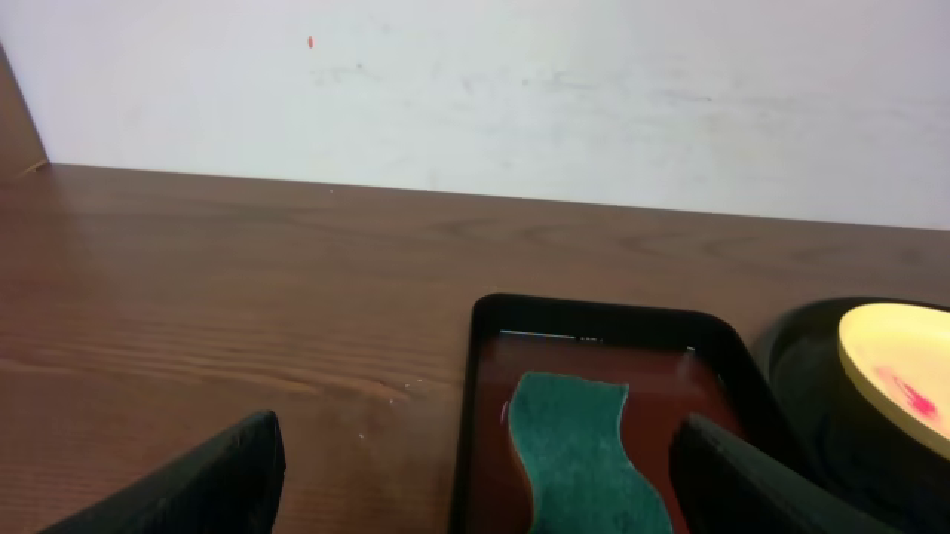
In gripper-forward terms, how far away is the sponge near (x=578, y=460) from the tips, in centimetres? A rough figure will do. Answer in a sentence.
The approach-axis offset between the TCP and the sponge near (x=578, y=460) is 11 cm.
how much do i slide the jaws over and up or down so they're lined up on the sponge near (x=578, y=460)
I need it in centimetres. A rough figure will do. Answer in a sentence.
The horizontal and vertical correction to target the sponge near (x=578, y=460) is 5 cm right and 13 cm down.
